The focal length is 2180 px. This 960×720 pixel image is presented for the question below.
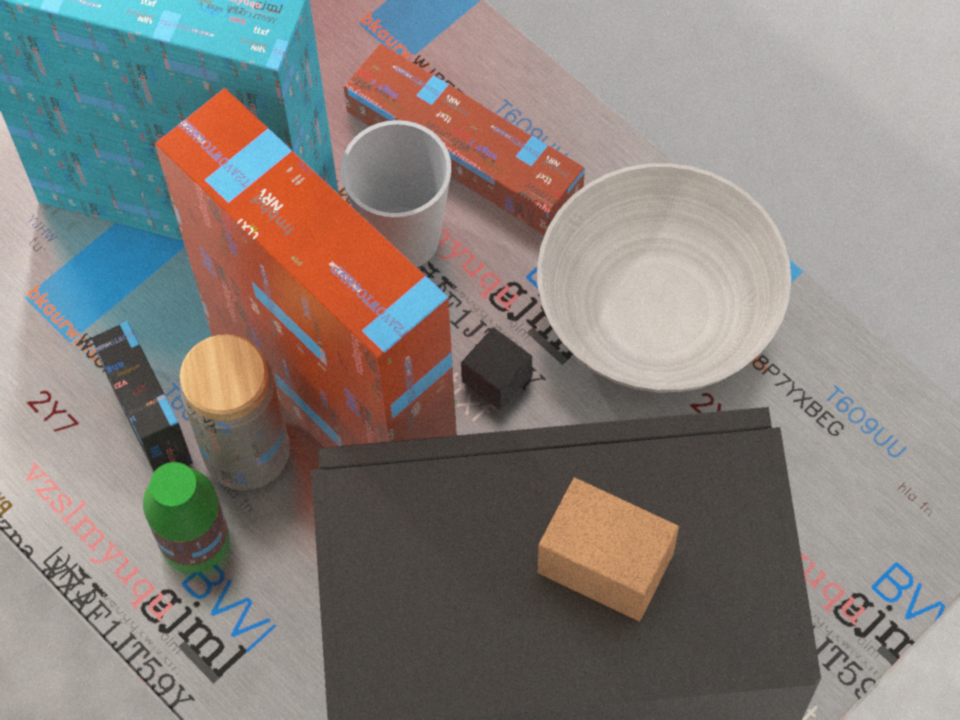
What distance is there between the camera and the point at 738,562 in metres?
1.28

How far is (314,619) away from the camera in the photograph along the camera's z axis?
1.47 metres

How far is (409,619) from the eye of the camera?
4.165 feet

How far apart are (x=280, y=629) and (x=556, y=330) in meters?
0.28

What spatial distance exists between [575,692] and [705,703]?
0.256 feet

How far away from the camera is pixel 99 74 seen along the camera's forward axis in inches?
54.98

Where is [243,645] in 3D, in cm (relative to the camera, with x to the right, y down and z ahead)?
(-15.9, 19.2, 146.4)

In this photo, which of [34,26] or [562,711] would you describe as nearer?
[562,711]

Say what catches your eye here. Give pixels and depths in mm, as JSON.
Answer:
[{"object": "jar", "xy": [234, 412], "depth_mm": 1389}, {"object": "bottle", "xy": [186, 518], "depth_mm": 1413}]

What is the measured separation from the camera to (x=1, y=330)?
5.131 ft

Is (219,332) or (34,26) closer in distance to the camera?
(34,26)

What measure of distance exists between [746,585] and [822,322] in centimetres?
33.6

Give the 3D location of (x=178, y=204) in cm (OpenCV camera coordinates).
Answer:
(-19.0, -9.8, 136.8)

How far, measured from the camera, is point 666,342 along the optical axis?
1548 millimetres

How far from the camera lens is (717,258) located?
61.68 inches

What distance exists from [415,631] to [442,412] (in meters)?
0.18

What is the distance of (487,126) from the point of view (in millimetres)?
1585

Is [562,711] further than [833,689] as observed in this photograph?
No
